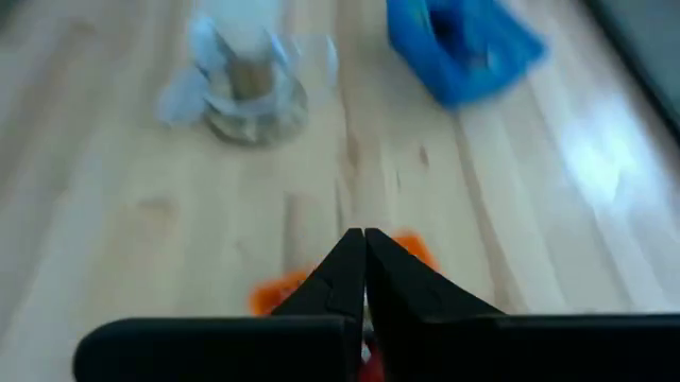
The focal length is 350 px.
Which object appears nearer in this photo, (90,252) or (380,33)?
(90,252)

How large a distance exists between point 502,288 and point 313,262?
0.150 meters

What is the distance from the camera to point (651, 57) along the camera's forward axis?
1.325ft

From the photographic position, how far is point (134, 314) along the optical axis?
236 mm

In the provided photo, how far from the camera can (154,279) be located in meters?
0.250

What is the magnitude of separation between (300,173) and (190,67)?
17.1 centimetres

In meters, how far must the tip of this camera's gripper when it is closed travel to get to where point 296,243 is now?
0.174

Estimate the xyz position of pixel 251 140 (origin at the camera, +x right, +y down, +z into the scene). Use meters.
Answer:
(-0.078, -0.044, 0.306)

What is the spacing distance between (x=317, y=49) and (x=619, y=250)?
35.3cm

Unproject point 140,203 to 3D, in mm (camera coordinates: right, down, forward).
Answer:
(-161, 10, 278)

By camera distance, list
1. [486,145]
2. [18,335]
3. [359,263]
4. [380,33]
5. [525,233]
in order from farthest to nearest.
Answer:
[380,33]
[486,145]
[525,233]
[18,335]
[359,263]

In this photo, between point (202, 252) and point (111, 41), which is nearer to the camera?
point (202, 252)

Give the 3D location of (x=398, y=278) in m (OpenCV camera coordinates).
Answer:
(0.012, 0.018, 0.072)

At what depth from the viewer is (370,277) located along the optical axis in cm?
8.8

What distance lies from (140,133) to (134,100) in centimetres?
4.2

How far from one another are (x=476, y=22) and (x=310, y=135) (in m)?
0.232

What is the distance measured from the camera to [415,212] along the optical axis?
0.298m

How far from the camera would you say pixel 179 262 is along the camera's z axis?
25.8 centimetres

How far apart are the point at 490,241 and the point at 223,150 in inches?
9.66

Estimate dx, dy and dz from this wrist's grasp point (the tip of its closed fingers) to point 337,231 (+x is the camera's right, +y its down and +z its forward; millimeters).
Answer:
(-13, 15, 174)

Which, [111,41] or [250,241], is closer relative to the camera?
[250,241]

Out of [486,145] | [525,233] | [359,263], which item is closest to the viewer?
[359,263]

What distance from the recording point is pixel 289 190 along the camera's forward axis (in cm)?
29.8

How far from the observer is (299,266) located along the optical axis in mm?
266

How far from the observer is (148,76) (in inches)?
13.58

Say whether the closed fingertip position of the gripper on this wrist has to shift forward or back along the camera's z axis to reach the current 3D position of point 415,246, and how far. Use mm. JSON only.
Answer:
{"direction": "forward", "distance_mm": 172}

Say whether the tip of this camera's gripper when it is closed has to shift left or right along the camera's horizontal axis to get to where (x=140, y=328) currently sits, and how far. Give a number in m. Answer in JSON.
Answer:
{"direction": "left", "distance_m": 0.030}
